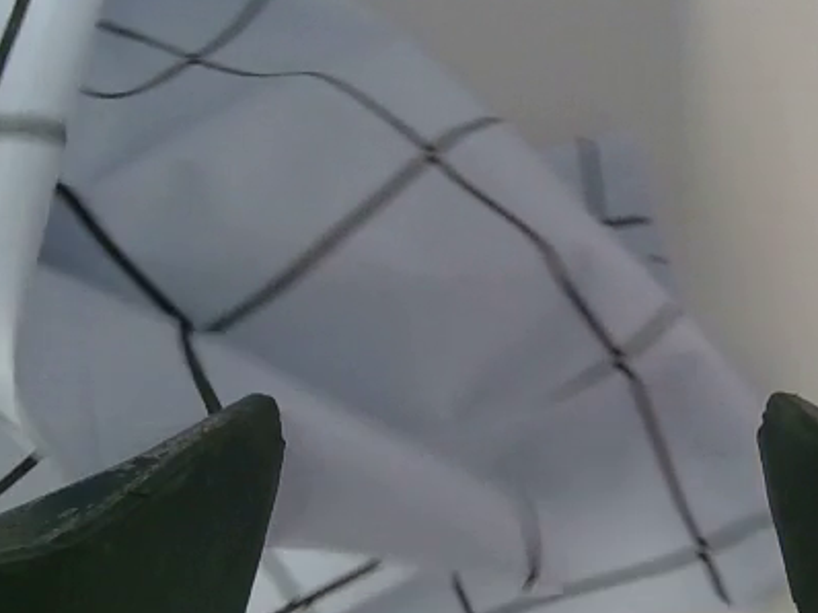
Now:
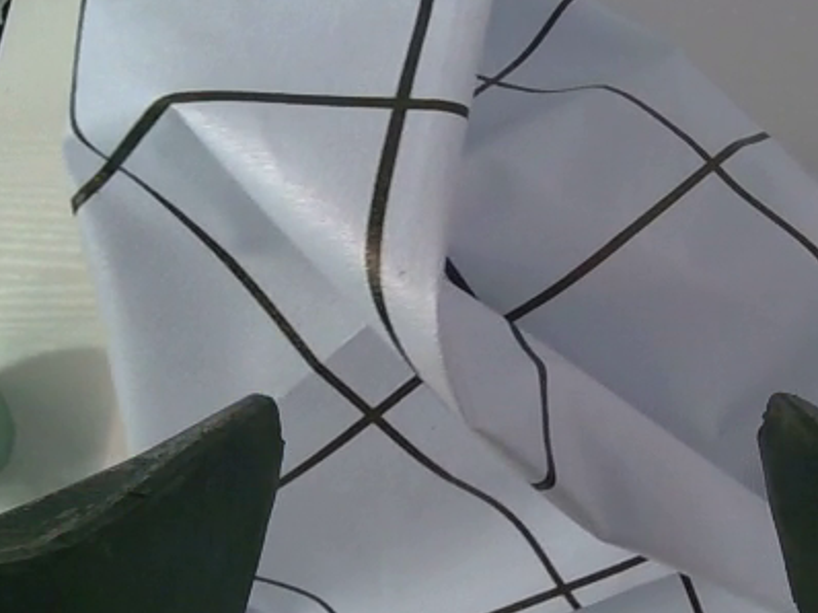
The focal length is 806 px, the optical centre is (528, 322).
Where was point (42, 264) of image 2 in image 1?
out of view
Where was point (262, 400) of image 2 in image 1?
on the gripper
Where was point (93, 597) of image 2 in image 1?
on the gripper
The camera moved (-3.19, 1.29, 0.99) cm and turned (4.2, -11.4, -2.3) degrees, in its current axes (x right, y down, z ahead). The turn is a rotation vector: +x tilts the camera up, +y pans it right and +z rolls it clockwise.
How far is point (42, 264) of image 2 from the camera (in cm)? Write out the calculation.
Match in image 1: out of view, so can't triangulate
Depth by eye ≈ 37.1 cm
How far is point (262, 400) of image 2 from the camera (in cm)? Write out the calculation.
Match in image 1: it moves with the camera, so can't triangulate
Depth by eye ≈ 14.4 cm
